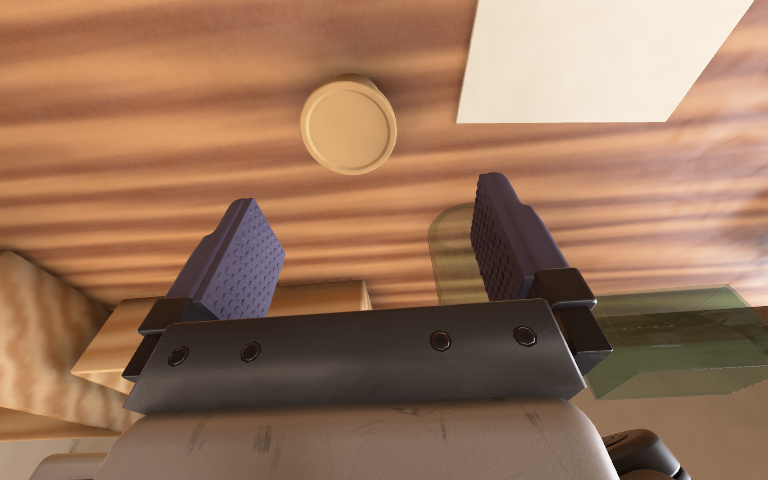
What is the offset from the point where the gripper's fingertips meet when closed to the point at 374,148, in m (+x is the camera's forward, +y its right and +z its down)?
(0.095, -0.001, -0.064)

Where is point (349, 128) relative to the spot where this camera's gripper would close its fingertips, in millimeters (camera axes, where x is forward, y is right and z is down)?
(83, -20, -75)

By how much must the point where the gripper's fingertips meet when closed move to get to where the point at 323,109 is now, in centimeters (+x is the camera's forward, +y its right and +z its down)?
(7.3, -3.7, -8.5)

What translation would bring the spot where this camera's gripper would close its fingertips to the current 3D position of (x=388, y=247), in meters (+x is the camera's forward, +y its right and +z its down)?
(0.261, 0.013, 0.020)

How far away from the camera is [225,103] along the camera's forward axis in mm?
250

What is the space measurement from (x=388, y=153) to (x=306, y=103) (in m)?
0.07

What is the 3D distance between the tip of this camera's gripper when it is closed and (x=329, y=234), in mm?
250

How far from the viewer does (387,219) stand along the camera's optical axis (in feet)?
1.16

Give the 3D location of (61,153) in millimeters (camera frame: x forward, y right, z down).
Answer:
(283, -326, -87)

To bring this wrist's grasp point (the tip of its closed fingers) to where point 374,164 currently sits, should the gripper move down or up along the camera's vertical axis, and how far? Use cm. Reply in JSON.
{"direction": "up", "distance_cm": 5.3}

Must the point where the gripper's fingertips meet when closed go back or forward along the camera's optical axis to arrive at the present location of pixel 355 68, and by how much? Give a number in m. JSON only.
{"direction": "forward", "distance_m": 0.101}

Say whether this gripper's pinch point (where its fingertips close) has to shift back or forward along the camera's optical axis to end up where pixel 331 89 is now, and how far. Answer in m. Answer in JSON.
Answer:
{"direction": "forward", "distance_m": 0.061}

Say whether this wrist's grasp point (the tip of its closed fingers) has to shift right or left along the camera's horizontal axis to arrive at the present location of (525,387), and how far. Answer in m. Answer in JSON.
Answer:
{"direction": "right", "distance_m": 0.033}

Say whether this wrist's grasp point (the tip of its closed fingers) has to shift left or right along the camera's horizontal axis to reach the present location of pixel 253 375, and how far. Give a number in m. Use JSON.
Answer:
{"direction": "left", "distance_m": 0.022}

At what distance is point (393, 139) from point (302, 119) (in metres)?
0.07

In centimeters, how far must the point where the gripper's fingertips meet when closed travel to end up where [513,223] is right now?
6.3

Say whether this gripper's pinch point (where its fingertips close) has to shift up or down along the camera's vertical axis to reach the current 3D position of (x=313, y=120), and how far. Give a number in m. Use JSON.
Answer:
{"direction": "up", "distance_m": 0.079}

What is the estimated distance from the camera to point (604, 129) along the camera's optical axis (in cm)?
27.2

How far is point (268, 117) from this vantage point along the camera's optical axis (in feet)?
0.85

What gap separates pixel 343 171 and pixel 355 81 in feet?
0.23
